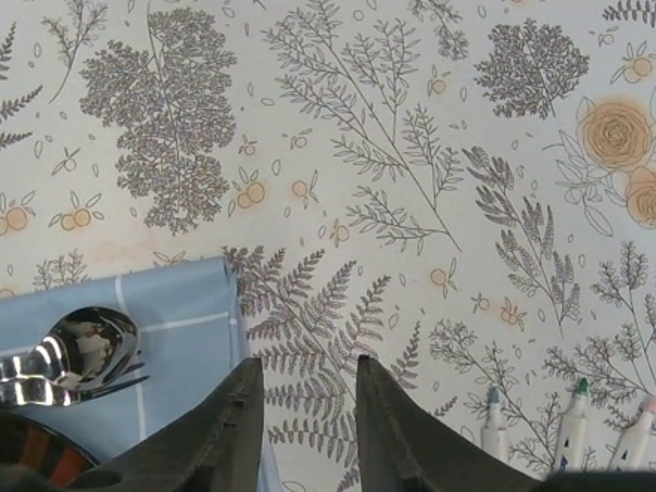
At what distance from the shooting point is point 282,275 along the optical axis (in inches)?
12.25

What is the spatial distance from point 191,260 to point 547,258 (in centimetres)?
19.0

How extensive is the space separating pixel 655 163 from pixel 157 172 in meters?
0.271

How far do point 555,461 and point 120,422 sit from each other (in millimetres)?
222

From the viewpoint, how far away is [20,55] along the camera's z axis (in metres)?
0.339

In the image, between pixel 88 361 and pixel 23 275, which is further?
pixel 23 275

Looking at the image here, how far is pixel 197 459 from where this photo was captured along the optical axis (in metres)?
0.081

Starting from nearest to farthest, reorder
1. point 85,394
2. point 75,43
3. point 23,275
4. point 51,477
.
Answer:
point 51,477 < point 85,394 < point 23,275 < point 75,43

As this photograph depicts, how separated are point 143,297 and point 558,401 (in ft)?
0.719

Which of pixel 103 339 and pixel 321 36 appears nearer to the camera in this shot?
pixel 103 339

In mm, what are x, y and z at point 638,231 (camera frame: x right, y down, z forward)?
(166, -7, 316)

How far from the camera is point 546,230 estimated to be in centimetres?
31.6

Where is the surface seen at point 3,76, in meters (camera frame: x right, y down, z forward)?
(-0.185, -0.096, 0.336)

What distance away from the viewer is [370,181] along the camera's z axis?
323mm

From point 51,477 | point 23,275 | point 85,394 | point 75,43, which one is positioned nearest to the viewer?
point 51,477

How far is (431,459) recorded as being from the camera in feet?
0.267

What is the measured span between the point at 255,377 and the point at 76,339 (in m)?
0.188

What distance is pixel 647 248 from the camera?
0.314 m

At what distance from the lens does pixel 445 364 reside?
0.301 metres

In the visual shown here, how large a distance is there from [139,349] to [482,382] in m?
0.173

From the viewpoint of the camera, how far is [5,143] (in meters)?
0.328

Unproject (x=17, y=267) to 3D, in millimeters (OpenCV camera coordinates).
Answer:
(-168, 12, 312)

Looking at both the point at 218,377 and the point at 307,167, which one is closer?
the point at 218,377
